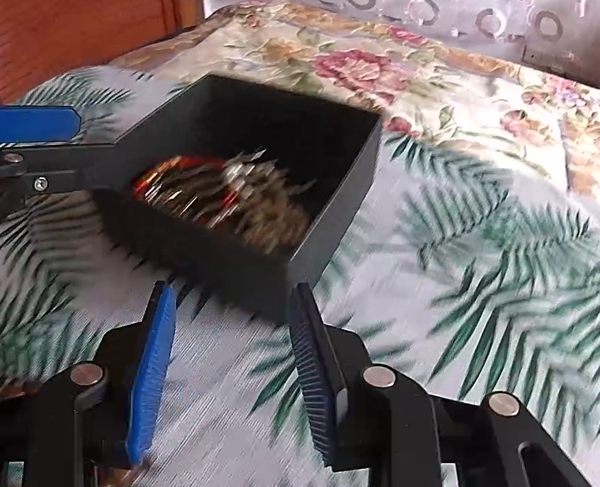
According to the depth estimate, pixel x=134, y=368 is 83 millimetres from the camera.
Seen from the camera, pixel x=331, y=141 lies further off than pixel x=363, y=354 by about 165 millimetres.
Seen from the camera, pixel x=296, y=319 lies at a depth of 113 millimetres.
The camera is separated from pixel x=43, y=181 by 124 millimetres.
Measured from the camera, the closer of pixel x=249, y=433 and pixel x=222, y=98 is pixel x=249, y=433.
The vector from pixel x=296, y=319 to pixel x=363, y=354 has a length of 24 millimetres.
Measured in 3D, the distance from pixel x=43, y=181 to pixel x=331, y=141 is 179 millimetres.
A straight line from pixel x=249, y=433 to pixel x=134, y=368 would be 105 millimetres long.
